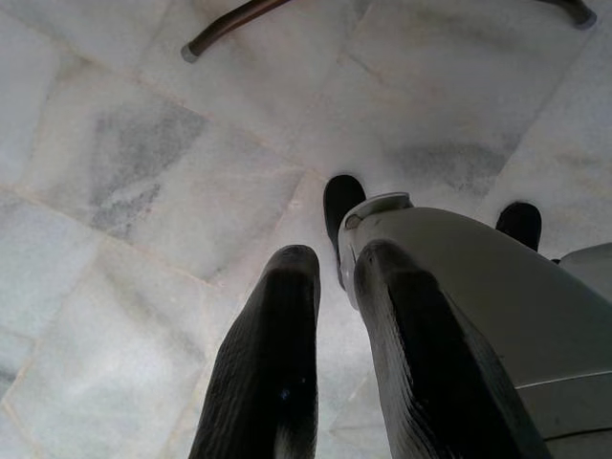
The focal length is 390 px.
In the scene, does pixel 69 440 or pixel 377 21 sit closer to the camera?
pixel 377 21

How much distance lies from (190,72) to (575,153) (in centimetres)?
63.4

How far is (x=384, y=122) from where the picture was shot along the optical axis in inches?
24.55

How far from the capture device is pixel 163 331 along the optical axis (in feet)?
2.177

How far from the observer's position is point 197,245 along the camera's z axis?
64.9 cm

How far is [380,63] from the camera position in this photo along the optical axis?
613 mm

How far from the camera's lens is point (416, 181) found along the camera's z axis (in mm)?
633

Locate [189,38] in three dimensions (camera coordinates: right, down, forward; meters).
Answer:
(-0.191, -0.300, 0.613)

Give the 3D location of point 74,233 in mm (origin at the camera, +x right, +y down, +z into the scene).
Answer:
(-400, 11, 654)

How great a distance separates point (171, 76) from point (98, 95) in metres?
0.127

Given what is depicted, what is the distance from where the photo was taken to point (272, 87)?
620mm

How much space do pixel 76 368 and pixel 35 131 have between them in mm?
412

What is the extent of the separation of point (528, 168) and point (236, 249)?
496mm

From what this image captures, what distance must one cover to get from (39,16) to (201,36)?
0.268 meters

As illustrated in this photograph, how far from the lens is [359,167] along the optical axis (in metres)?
0.632

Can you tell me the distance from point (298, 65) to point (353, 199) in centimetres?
23.0

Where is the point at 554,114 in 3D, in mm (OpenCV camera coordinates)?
(392, -181, 617)

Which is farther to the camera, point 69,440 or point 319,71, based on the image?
point 69,440

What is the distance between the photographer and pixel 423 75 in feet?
2.017

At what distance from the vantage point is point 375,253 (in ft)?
0.294

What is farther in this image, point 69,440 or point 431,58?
point 69,440
